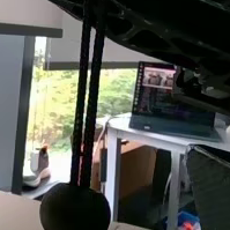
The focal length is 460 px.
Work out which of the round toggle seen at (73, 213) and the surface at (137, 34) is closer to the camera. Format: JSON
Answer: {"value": "round toggle seen at (73, 213)"}
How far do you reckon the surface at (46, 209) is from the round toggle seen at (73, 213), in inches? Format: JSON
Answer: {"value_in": 0.3}
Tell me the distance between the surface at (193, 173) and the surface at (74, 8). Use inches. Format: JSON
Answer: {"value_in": 2.7}
